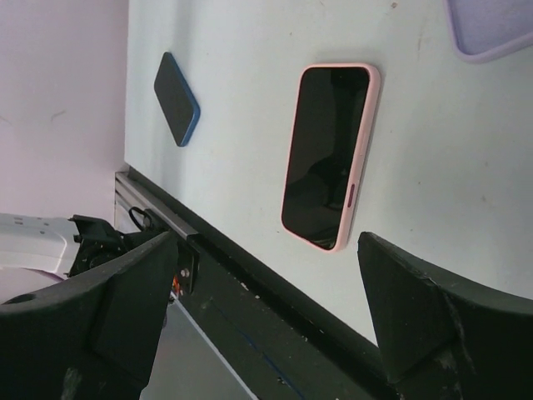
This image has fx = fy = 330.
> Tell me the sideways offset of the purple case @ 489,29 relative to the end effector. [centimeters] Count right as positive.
12.4
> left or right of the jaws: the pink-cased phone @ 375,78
right
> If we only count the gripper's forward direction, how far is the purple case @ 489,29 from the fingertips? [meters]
0.108
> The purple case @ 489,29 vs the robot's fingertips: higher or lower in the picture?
higher
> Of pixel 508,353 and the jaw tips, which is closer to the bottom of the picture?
pixel 508,353
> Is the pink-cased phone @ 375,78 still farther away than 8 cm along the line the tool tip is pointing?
yes
